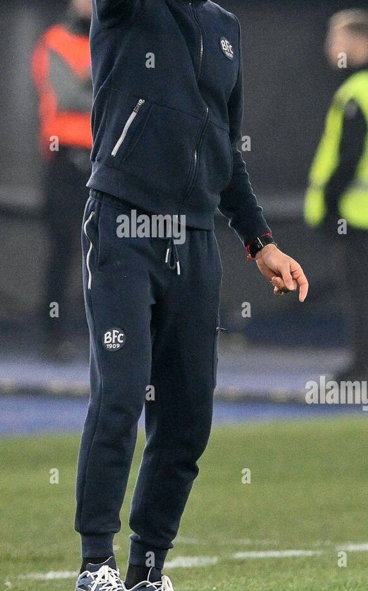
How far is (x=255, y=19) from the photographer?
18.0 meters

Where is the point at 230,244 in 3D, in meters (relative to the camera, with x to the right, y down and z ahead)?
(0.45, -0.49, 17.85)

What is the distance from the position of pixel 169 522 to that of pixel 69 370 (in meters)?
8.87

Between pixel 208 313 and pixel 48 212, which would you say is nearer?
pixel 208 313

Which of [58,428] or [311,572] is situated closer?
[311,572]

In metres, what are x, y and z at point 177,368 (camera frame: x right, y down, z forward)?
(-0.02, 0.22, 5.47)

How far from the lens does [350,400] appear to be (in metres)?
13.3

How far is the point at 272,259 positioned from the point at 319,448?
5601mm

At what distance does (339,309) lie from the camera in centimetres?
1813

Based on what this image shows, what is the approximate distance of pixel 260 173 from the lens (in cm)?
1803

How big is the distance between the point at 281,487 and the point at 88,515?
4562 millimetres

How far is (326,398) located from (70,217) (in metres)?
2.86

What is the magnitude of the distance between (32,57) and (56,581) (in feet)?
36.2

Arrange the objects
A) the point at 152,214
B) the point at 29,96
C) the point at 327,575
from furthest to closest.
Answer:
the point at 29,96 > the point at 327,575 > the point at 152,214

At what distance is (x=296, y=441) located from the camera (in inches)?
454

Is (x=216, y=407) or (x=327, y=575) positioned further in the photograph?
(x=216, y=407)

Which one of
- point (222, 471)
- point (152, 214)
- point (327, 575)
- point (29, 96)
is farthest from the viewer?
point (29, 96)

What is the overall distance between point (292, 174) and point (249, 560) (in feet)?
35.5

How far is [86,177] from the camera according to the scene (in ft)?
49.5

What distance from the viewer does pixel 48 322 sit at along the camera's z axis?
49.6ft

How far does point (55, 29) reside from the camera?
49.9 feet

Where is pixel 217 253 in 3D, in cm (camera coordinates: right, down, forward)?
(10, -13, 556)

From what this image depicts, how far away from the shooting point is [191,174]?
5.42 meters
